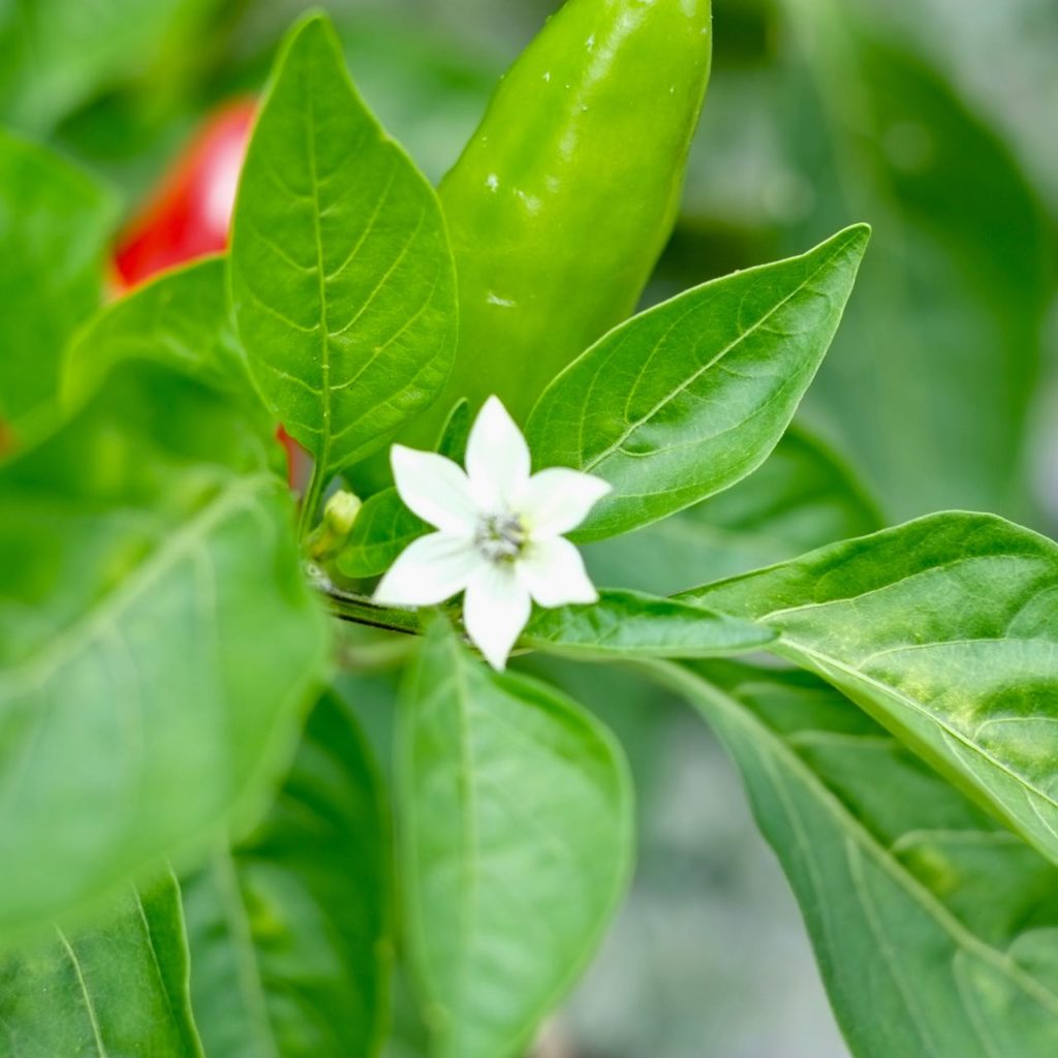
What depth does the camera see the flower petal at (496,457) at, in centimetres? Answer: Looking through the camera, the flower petal at (496,457) is about 19cm away.
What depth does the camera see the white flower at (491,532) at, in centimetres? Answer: Looking through the camera, the white flower at (491,532) is about 19cm away.
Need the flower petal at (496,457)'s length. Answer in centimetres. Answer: The real-world length of the flower petal at (496,457) comes to approximately 1cm.
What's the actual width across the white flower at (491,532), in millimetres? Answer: To fit around the white flower at (491,532), the fingers should spread 25mm.
